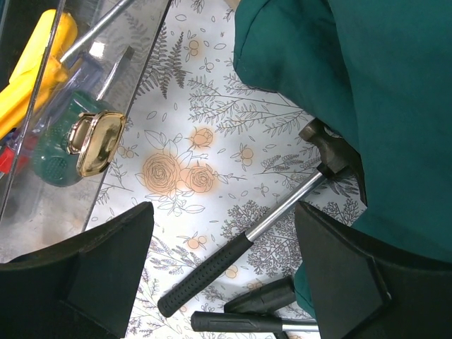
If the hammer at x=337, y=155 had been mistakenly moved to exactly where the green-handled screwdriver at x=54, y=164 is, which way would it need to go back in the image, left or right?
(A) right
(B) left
A
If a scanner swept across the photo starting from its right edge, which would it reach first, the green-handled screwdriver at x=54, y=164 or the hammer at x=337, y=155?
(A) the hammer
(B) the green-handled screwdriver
A
